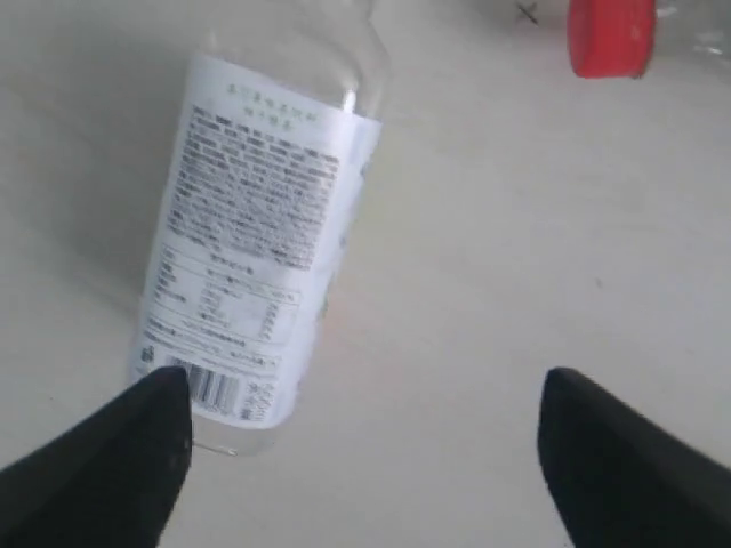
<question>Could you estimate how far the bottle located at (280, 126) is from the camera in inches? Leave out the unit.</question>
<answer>6.5</answer>
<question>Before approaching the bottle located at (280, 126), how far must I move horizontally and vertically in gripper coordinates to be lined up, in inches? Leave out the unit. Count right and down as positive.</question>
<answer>(-1.0, -2.0)</answer>
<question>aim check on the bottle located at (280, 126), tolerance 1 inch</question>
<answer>Nope</answer>
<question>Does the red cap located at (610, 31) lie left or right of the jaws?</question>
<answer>right</answer>
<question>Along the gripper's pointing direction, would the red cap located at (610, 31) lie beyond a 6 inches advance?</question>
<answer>Nope</answer>
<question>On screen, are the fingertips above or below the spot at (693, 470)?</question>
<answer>Above</answer>
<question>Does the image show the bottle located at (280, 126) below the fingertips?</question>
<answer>Nope</answer>
